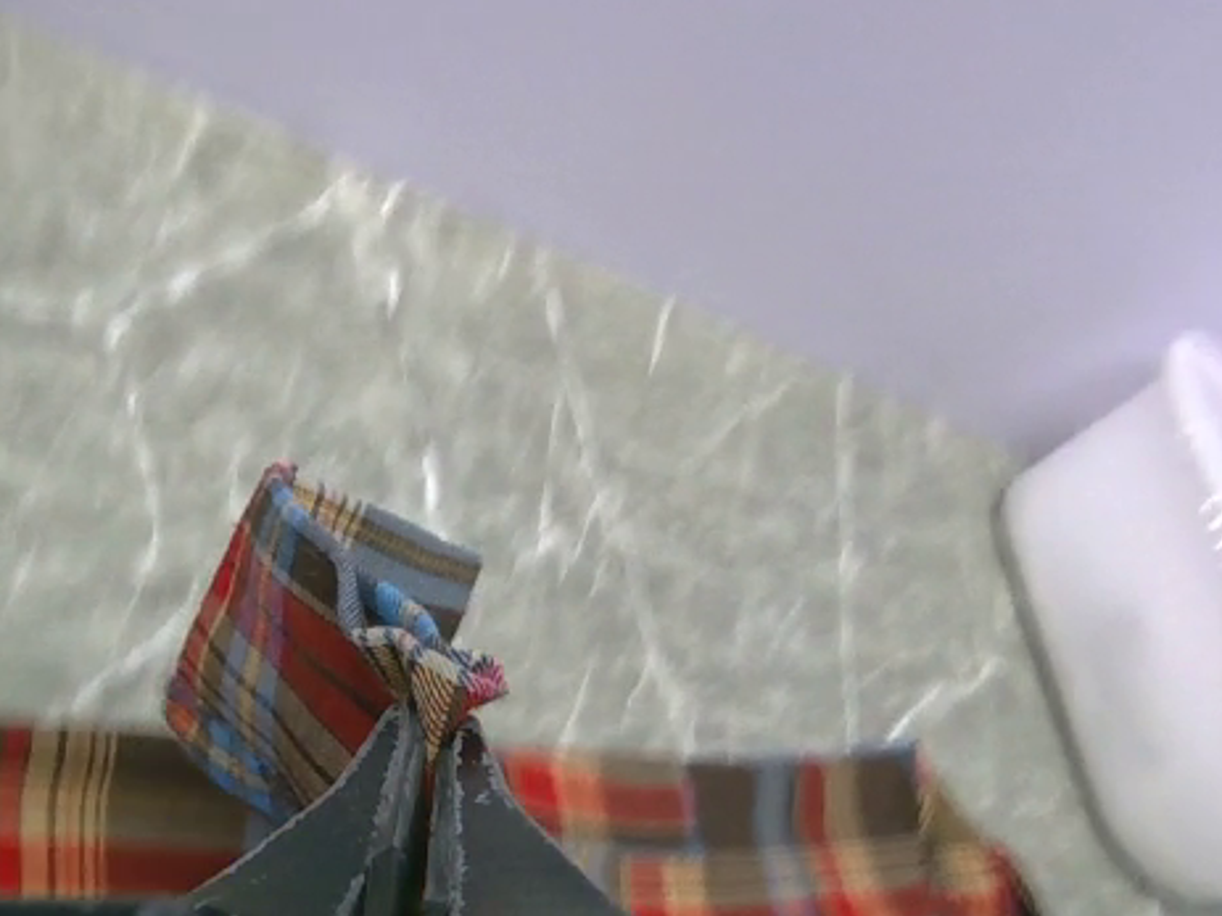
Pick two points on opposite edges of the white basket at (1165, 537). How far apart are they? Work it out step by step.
True size ≈ 31.0 cm
Opposite edges: (1165, 362), (1165, 888)
Apparent size = 888 - 362 = 526 px
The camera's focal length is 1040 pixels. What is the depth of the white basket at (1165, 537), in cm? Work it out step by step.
Distance = focal length · true size / apparent size = 1040 · 31.0 / 526 = 61.3 cm
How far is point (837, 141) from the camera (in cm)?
53.3
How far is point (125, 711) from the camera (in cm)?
34.9
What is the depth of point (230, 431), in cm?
41.8
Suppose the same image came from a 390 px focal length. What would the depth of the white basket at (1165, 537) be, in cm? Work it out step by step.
Distance = focal length · true size / apparent size = 390 · 31.0 / 526 = 23.0 cm
